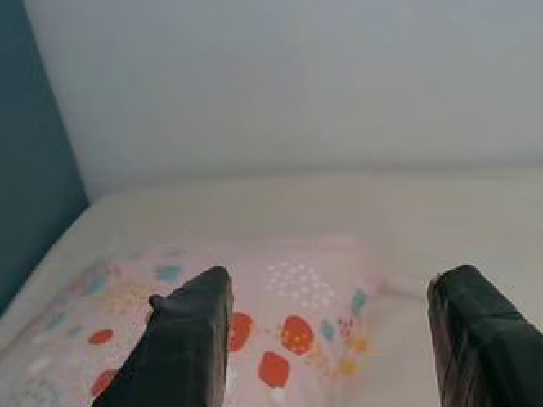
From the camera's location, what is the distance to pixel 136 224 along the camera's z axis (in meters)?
0.99

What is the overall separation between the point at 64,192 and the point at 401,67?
55.5 centimetres

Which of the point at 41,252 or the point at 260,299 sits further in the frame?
the point at 41,252

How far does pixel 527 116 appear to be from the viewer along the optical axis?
3.156 feet

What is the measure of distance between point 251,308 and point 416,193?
1.488 feet

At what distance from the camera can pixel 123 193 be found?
1102mm

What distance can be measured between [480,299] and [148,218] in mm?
942

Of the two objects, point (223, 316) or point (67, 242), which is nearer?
point (223, 316)

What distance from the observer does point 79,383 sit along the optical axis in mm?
499

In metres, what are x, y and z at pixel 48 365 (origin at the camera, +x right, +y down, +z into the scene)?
(-0.181, 0.131, 0.532)

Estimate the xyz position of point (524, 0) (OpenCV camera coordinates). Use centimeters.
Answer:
(33.6, -27.0, 89.2)

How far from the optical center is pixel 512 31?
2.987ft

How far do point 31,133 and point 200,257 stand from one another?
0.47 meters

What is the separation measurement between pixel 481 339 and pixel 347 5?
90.1 centimetres

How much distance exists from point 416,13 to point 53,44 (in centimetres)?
54.6

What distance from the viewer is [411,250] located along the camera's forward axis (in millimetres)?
825

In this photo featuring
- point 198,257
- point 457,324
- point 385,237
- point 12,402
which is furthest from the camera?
point 385,237

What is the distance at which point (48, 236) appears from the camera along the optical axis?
1.00m

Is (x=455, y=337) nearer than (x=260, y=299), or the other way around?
(x=455, y=337)

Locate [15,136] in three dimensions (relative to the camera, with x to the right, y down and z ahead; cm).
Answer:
(-36.6, -9.6, 94.4)

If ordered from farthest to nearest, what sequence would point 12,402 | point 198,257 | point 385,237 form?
point 385,237
point 198,257
point 12,402

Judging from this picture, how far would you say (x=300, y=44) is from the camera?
96.4 cm

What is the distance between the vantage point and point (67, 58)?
1.03m
